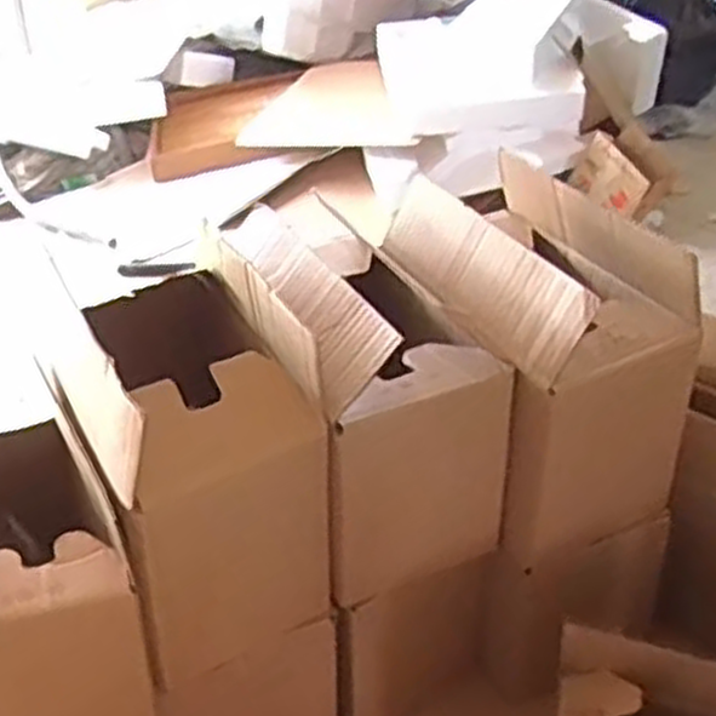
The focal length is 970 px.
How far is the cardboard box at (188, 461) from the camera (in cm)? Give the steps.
Edge pixels: (144, 284), (268, 641)
Physical size: about 25.0 cm
Size in the image = sqrt((268 - 144)^2 + (641 - 284)^2) = 378 px
Depth = focal length * physical size / size in the image = 970 * 25.0 / 378 = 64.2 cm
